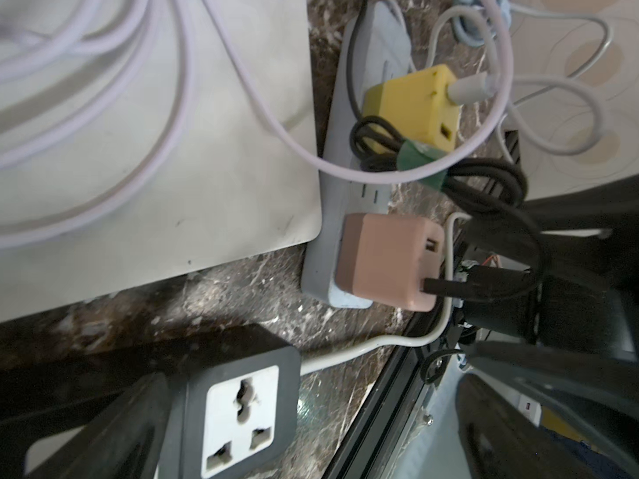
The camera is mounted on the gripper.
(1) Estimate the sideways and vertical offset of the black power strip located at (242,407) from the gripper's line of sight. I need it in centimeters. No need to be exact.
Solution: Left 3 cm and down 3 cm
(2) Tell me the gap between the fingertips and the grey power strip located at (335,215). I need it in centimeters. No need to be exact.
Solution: ~10 cm
